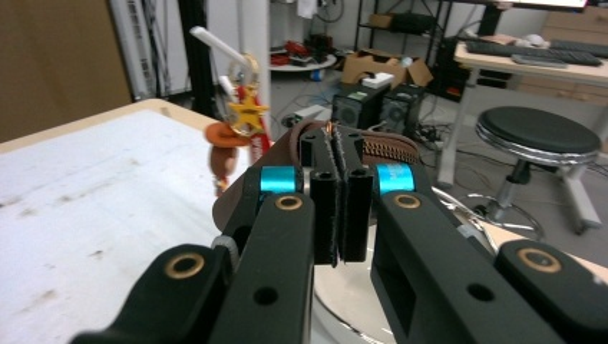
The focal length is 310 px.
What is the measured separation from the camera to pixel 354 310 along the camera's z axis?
0.25 meters

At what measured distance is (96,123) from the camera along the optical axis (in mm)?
590

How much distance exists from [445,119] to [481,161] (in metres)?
0.56

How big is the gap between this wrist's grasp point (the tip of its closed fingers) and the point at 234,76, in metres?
0.17

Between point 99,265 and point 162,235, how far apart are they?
6.2 centimetres

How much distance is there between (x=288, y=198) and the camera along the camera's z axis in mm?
76

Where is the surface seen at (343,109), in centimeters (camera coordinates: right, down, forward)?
(20.3, -31.6, 159.4)

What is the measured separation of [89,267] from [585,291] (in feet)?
1.19

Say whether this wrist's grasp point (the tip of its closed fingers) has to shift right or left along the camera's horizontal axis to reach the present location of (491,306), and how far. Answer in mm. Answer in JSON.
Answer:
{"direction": "right", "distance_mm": 20}

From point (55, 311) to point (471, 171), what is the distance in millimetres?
1798

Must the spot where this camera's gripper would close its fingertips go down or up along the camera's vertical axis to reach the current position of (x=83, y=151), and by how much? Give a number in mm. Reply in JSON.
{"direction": "up", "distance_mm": 38}

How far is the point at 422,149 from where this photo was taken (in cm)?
192.2

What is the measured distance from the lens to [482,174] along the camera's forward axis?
1.65 meters

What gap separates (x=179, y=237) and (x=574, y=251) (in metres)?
1.46

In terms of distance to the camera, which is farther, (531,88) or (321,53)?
(321,53)

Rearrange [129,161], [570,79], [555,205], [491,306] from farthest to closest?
1. [555,205]
2. [570,79]
3. [129,161]
4. [491,306]

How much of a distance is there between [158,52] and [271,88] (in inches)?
63.16

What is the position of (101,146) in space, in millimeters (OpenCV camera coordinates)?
(-322, -39, 492)

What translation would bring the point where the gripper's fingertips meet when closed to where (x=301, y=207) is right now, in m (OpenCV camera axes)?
(-0.009, 0.002, -0.040)

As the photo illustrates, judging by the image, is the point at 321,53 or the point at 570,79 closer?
the point at 570,79

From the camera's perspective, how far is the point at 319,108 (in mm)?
1978

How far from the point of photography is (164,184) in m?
0.42

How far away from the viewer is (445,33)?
2905 millimetres

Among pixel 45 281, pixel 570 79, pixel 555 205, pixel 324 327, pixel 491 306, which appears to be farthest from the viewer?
pixel 555 205

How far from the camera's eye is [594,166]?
172.8cm

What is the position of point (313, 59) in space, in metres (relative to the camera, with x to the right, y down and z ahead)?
(0.093, -1.070, 2.972)

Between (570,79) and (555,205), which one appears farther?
(555,205)
